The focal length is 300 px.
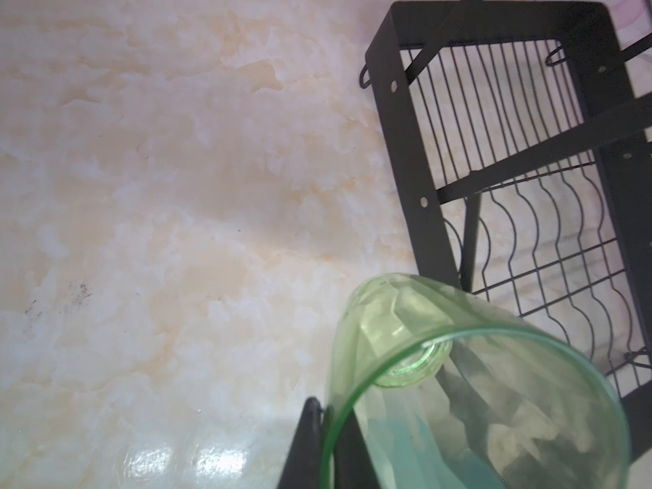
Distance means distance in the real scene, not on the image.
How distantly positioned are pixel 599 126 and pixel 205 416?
0.296 metres

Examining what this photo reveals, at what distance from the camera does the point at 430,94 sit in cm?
31.6

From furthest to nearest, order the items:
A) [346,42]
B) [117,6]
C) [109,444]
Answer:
[346,42] → [117,6] → [109,444]

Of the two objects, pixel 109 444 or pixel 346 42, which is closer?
pixel 109 444

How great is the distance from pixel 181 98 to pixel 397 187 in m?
0.207

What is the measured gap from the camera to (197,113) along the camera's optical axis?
10.09 inches

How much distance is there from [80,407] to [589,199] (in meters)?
0.540

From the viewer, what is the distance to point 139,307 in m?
0.229

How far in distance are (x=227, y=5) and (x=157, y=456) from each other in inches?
14.24

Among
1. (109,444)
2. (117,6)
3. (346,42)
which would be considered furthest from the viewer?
(346,42)

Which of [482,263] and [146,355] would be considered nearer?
[146,355]

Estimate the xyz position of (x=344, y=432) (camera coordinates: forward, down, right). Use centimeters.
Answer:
(7.6, 4.5, 0.5)

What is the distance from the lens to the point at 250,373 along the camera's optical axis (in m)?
0.246

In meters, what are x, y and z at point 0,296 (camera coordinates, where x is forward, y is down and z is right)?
(0.206, 0.034, -0.228)

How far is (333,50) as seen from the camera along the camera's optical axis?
0.983 ft

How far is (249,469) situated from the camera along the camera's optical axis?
0.239m

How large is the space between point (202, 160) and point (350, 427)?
0.775 ft

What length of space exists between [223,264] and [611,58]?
18.34 inches

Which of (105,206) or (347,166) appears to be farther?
(347,166)

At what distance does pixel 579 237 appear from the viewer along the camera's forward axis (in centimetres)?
34.4

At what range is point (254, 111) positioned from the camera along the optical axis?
27.0 cm

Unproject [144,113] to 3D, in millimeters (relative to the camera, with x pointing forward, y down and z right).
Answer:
(245, -102, -150)

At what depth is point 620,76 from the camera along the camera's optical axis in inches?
12.85
